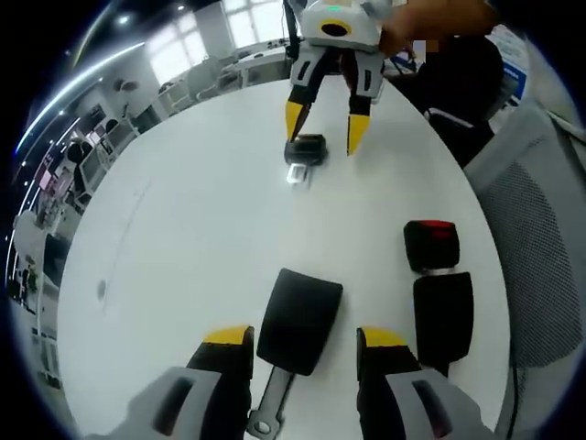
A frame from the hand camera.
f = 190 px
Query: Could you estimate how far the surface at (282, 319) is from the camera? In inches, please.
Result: 5.2 in
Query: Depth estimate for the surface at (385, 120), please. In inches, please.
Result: 11.2 in
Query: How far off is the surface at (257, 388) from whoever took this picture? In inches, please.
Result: 4.8 in
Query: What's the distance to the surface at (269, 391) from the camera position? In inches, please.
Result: 4.7 in
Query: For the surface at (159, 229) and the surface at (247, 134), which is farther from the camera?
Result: the surface at (247, 134)
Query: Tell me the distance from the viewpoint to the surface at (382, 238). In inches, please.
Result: 7.0 in
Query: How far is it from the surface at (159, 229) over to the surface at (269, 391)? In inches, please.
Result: 9.5 in
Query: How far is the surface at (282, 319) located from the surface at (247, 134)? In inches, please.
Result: 12.0 in
